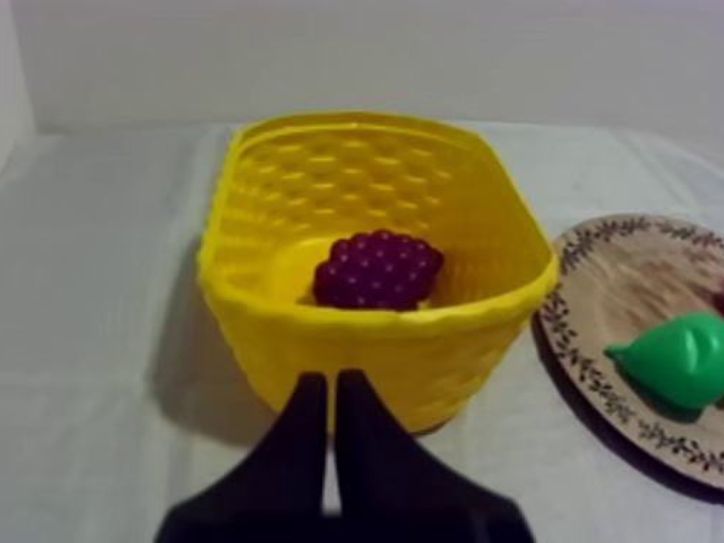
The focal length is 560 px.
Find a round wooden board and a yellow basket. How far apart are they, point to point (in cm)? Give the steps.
Round wooden board: pixel (648, 265), depth ≈ 45.9 cm
Yellow basket: pixel (331, 174), depth ≈ 45.2 cm
Difference in the image plane ≈ 30.8 cm
Depth difference = 45.9 - 45.2 = 0.7 cm
Total distance = √(difference in the image plane² + depth difference²) = √(30.8² + 0.7²) = 30.8 cm
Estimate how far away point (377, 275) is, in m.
0.373
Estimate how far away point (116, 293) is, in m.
0.425
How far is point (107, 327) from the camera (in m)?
0.398
